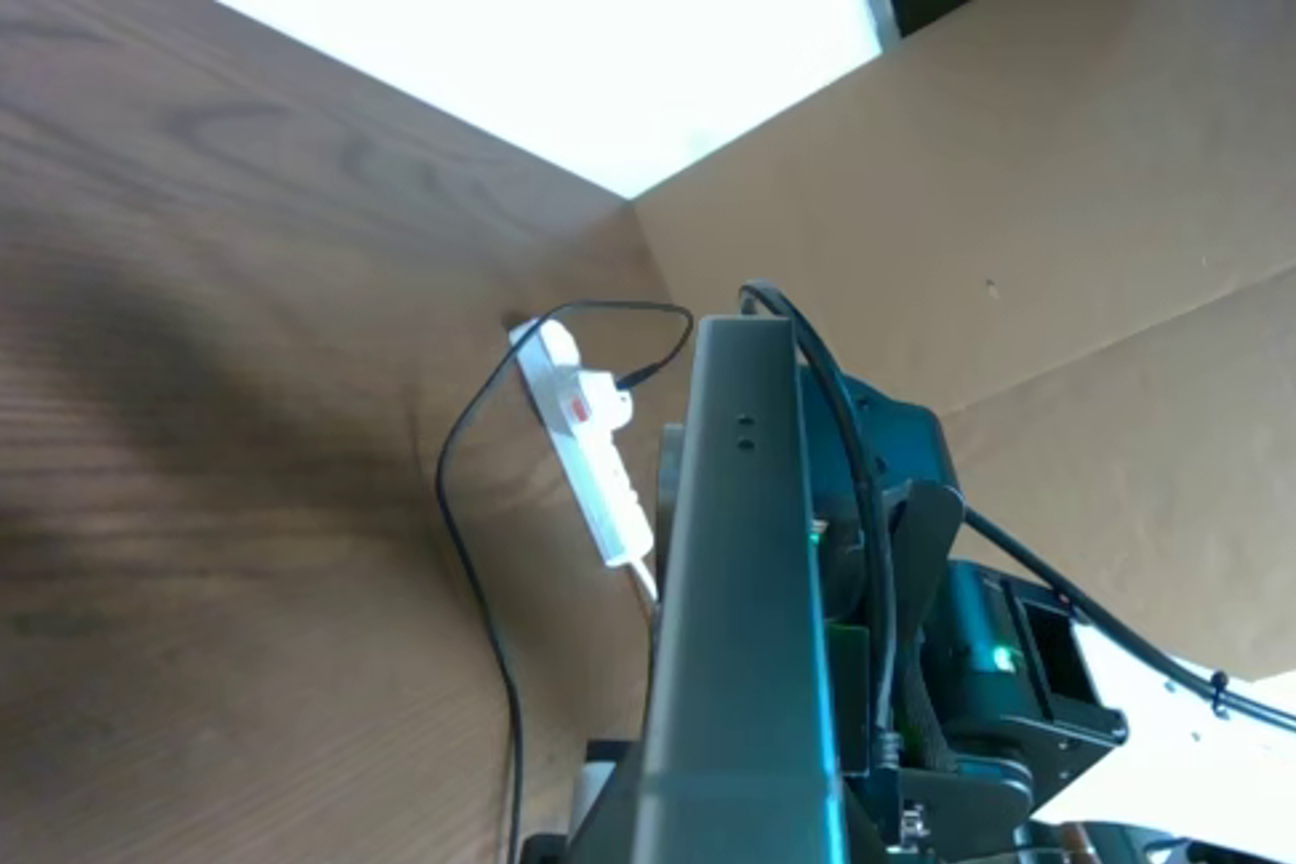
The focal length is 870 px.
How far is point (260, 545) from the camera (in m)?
0.401
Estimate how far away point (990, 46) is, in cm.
96.9
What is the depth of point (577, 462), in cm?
68.9
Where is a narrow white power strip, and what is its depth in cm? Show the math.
Position in the image: (580, 401)
Opposite edges: (549, 321), (647, 549)
Apparent span = √((647 − 549)² + (549 − 321)²) = 248 px
Physical span ≈ 20.1 cm
Distance = focal length × physical span ÷ apparent span = 870 × 20.1 ÷ 248 = 70.5 cm
